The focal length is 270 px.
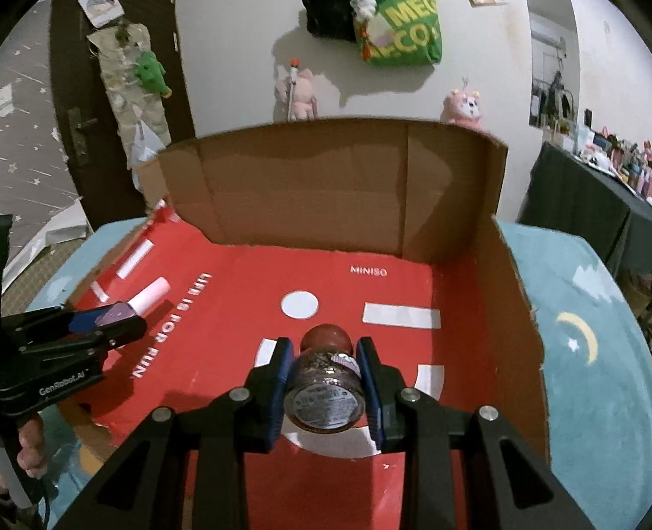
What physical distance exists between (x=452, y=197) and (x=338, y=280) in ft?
0.426

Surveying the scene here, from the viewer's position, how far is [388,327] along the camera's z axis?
0.203m

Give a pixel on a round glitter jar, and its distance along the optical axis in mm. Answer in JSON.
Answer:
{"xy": [326, 391], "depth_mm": 83}

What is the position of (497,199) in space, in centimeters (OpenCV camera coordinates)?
(13.2, -5.2, 16.9)

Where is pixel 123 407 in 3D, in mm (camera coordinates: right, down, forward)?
(-167, 115, 146)

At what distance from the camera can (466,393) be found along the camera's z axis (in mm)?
140

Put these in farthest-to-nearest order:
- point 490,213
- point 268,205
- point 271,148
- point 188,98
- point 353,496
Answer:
point 188,98 → point 268,205 → point 271,148 → point 490,213 → point 353,496

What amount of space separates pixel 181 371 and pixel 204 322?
53 mm

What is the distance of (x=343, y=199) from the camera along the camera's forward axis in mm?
241

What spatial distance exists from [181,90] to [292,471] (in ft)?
5.371

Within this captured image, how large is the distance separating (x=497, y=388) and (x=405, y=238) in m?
0.160

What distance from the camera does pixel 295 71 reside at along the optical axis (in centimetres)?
91.1

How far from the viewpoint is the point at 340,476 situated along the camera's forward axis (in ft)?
0.383

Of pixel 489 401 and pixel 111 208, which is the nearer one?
pixel 489 401

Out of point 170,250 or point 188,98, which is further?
point 188,98

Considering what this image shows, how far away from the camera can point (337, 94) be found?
1.019 meters

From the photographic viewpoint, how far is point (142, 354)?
0.625 ft

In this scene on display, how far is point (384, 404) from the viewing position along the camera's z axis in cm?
7.0

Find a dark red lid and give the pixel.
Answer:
(326, 341)
